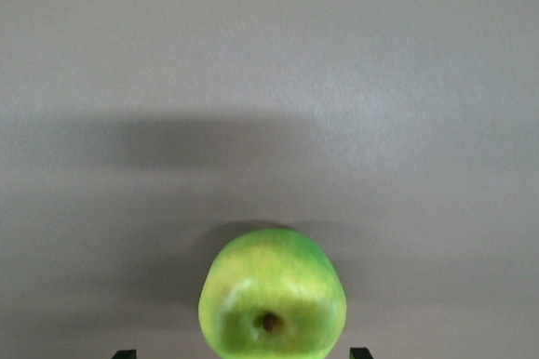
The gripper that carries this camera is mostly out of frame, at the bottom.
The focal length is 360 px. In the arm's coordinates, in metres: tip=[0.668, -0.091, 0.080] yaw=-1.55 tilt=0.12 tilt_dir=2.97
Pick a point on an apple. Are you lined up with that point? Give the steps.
Apple: pixel (272, 301)
Spot straight below the gripper: (246, 335)
Offset right in the picture ≈ 0.012 m
Offset up in the picture ≈ 0.019 m
Picture right, in the arm's axes = (cos(yaw), sin(yaw)) = (cos(-1.55), sin(-1.55)) = (0.021, -1.000)
Picture up, in the arm's axes = (-sin(yaw), cos(yaw)) = (1.000, 0.021)
Move = offset right × picture right + offset up × picture up = 0.012 × (0.021, -1.000) + 0.019 × (1.000, 0.021) = (0.019, -0.012) m
New position = tip + move = (0.668, -0.091) + (0.019, -0.012) = (0.687, -0.103) m
Length of the move = √(0.019² + (-0.012)²) = 0.022 m
Lined up (within 0.02 m)? 0.022 ≥ 0.02, so no
